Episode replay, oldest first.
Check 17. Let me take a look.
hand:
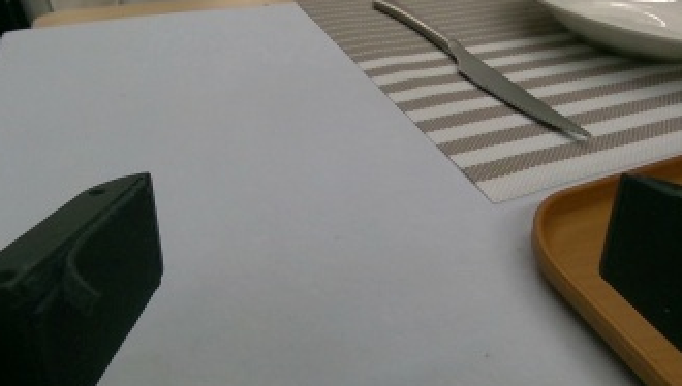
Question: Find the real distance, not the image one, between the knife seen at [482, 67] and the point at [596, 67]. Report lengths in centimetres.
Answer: Approx. 8.7 cm

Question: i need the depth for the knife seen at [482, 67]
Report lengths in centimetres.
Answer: Approx. 30.2 cm

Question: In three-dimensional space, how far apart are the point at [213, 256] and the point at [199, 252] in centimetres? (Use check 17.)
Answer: Approx. 0.6 cm

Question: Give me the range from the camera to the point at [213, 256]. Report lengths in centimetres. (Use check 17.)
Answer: Approx. 17.4 cm

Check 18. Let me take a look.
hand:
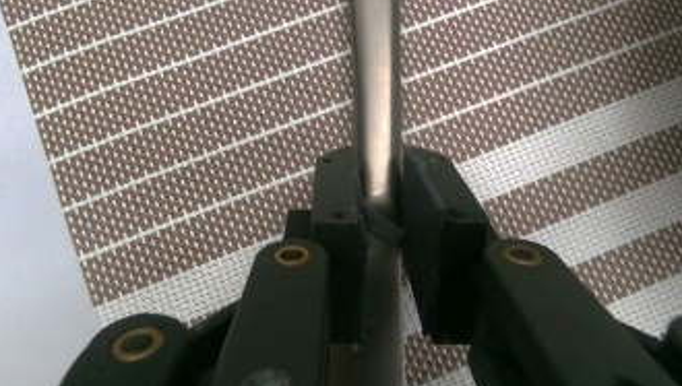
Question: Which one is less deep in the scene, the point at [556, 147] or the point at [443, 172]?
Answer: The point at [443, 172]

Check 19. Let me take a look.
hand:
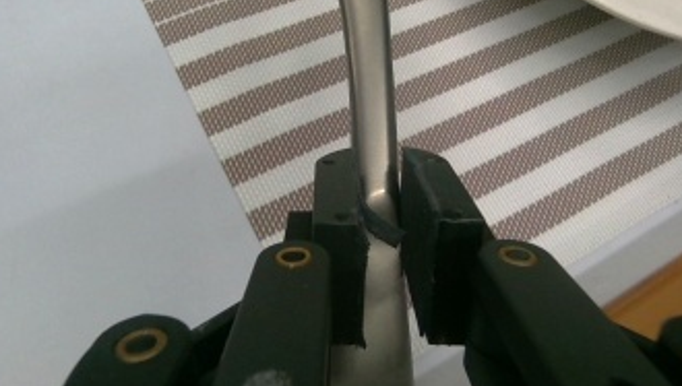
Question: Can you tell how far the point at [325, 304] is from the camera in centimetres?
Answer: Approx. 6.3 cm

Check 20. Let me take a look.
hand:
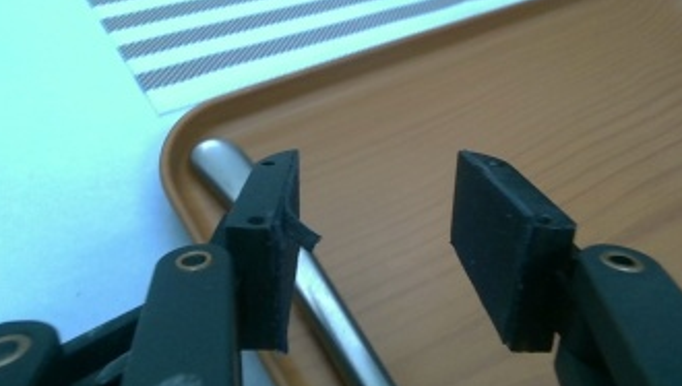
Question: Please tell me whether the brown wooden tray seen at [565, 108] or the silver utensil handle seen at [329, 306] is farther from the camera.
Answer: The brown wooden tray

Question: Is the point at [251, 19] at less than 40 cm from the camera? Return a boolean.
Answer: True

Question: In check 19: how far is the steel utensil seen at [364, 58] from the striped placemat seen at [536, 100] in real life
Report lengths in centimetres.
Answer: Approx. 12.3 cm

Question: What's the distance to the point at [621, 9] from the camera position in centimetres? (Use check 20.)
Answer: Approx. 29.0 cm

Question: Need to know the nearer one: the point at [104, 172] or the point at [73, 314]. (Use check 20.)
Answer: The point at [73, 314]

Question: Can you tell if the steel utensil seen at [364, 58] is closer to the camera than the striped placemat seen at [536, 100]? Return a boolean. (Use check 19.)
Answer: True

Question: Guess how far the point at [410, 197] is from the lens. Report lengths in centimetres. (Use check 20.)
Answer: Approx. 16.9 cm

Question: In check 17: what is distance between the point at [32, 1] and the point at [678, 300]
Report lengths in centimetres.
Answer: Approx. 166.4 cm

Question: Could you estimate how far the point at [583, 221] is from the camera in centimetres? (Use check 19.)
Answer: Approx. 17.6 cm

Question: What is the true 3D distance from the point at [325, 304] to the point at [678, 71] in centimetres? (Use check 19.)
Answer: Approx. 22.3 cm

